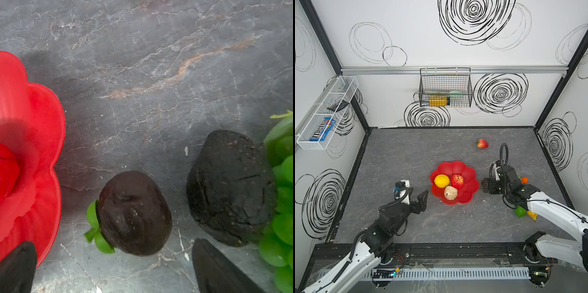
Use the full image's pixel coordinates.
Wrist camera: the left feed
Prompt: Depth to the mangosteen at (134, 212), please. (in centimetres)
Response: I'd say 12.0 cm.

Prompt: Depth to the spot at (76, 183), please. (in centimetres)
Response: I'd say 18.3 cm.

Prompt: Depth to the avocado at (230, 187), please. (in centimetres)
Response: I'd say 12.6 cm.

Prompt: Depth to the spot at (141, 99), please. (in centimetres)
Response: I'd say 20.3 cm.

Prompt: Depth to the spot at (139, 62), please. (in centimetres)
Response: I'd say 21.4 cm.

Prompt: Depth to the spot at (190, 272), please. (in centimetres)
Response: I'd say 16.4 cm.

